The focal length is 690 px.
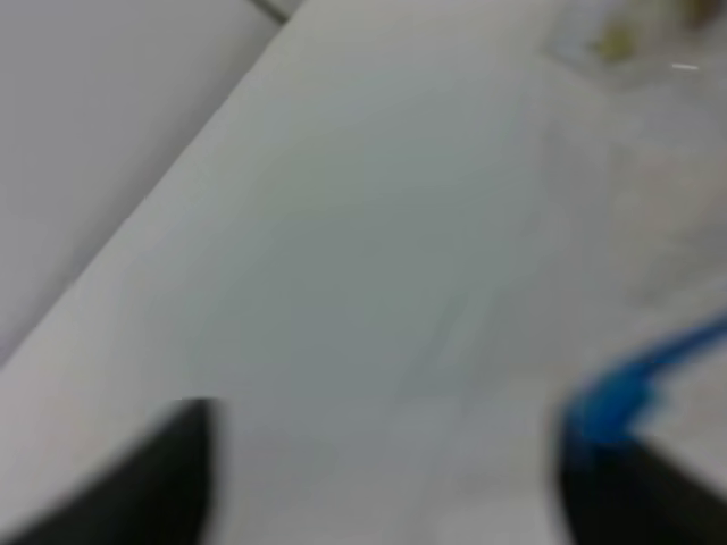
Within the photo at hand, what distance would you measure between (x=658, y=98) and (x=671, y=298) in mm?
66

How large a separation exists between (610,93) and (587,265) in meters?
0.060

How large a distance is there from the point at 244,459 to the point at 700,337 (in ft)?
0.586

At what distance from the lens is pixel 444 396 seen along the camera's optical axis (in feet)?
0.803

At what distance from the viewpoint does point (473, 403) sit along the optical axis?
0.238m

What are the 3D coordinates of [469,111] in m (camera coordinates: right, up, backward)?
(0.042, 0.061, -0.269)

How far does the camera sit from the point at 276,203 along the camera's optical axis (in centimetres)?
31.5

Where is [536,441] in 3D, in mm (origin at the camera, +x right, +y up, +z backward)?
(56, -55, -222)

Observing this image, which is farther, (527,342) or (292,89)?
(292,89)

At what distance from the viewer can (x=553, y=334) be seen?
228 millimetres

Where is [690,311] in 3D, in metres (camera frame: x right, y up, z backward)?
(0.096, -0.013, -0.205)

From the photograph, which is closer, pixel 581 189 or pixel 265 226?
pixel 581 189

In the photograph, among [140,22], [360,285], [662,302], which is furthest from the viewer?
[140,22]

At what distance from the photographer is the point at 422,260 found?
26.4cm

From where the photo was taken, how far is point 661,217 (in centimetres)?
21.6

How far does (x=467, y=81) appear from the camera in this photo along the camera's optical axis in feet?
0.897

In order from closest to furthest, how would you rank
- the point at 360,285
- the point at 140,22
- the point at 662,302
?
the point at 662,302
the point at 360,285
the point at 140,22

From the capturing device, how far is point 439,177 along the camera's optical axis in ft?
0.884

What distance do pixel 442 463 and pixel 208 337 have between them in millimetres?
130

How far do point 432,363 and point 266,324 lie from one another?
0.273ft

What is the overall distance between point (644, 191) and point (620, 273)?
0.089ft

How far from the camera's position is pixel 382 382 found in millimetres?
260
